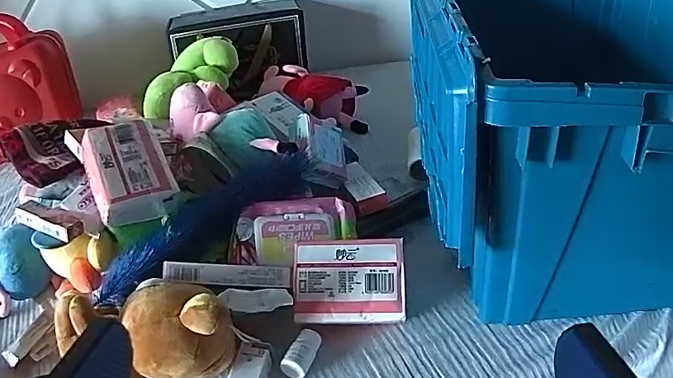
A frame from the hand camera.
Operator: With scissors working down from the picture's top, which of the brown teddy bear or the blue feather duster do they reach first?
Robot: the blue feather duster
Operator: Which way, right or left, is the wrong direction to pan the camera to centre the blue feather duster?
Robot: right
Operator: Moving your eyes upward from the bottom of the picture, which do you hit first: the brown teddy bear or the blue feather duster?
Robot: the brown teddy bear
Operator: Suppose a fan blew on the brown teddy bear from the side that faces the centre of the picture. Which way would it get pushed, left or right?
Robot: left
